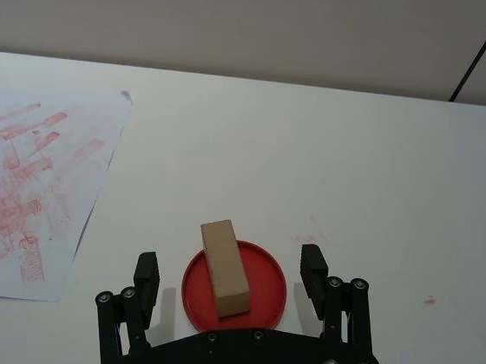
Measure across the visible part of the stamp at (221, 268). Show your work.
Actual size ≈ 1.9 cm
Edge pixels: (209, 271), (242, 265)
Size in the image = √((242 - 209)² + (271 - 265)²) = 34 px
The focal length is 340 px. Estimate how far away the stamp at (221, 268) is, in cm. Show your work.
Distance from the camera = focal length × actual size / size in the image = 340 × 1.9 / 34 = 19.0 cm
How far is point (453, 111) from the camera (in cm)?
31.3
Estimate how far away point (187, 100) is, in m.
0.327
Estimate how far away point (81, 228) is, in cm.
25.1
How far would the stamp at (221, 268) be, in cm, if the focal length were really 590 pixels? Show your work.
Distance from the camera = focal length × actual size / size in the image = 590 × 1.9 / 34 = 33.0 cm
